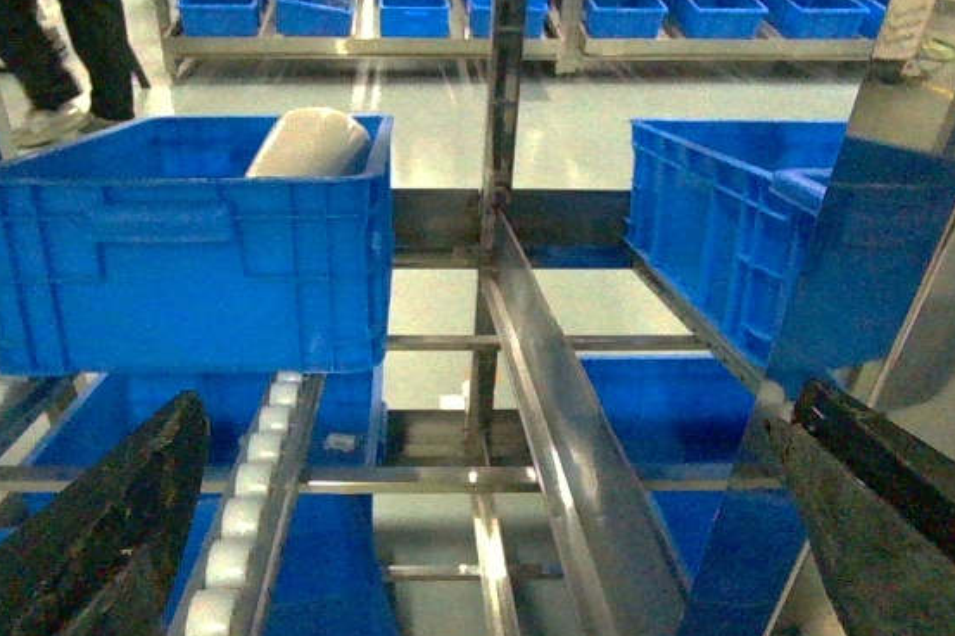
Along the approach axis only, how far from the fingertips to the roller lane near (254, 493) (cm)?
23.3 centimetres.

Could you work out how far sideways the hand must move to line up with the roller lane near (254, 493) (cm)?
12.7 centimetres to the left.

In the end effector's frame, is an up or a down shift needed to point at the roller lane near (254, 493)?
Down.

